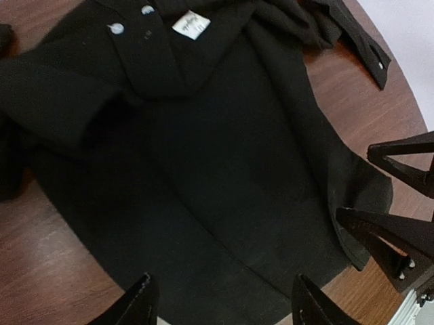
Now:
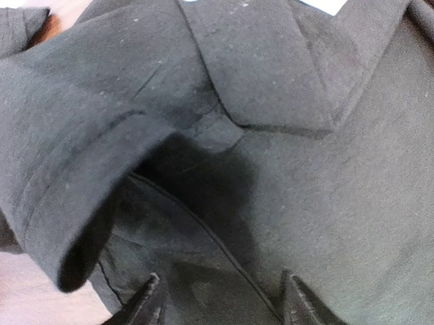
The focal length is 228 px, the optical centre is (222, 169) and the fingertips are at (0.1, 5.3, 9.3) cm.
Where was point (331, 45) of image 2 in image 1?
[190, 56]
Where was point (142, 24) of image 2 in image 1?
[88, 47]
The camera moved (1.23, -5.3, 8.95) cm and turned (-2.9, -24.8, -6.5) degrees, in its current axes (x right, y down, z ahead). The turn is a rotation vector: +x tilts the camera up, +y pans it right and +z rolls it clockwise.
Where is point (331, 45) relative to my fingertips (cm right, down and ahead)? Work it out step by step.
Match in image 1: (190, 56)
Lens distortion: too large to triangulate
Depth ≈ 9.2 cm
Right of the camera ≈ 5.3 cm
Down from the camera ≈ -6.1 cm
From the fingertips = (right, down, depth) - fingertips = (5.3, -6.1, 9.2) - (0.1, 5.3, 9.3) = (5.2, -11.4, -0.1) cm
Is that point where the fingertips would close? no
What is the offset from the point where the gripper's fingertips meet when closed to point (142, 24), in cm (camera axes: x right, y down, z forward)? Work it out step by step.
Match in image 1: (88, 47)
Lens distortion: too large to triangulate
Depth ≈ 10.2 cm
Right of the camera ≈ -4.4 cm
Down from the camera ≈ -7.9 cm
From the fingertips = (right, down, depth) - fingertips = (-4.4, -7.9, 10.2) - (0.1, 5.3, 9.3) = (-4.5, -13.2, 0.9) cm
Is that point where the fingertips would close? no
